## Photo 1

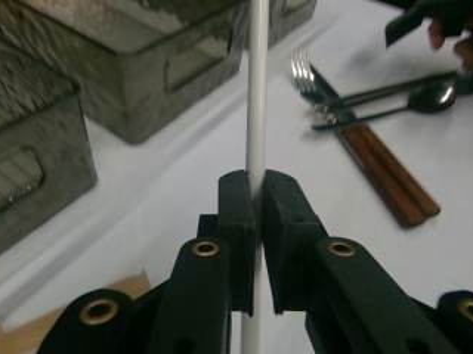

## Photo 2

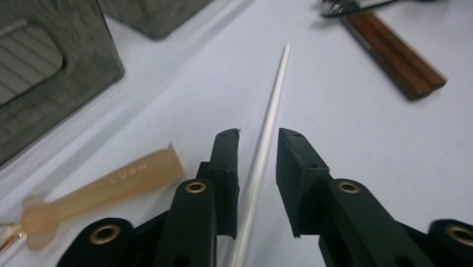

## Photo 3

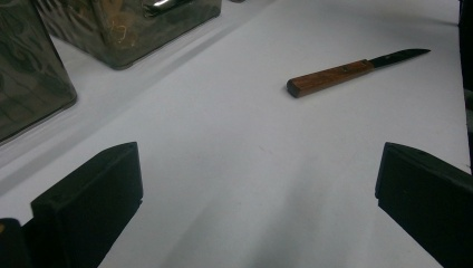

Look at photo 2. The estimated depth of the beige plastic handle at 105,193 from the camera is 120 millimeters.
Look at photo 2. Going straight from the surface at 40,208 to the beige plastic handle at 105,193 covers 31 millimeters.
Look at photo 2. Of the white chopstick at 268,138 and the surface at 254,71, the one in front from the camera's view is the white chopstick at 268,138.
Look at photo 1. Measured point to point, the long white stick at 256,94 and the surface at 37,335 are 146 millimeters apart.
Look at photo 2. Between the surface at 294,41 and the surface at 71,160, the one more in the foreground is the surface at 71,160.
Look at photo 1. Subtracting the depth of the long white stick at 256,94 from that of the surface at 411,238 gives 117 millimeters.
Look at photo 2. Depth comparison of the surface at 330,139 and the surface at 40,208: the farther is the surface at 330,139.
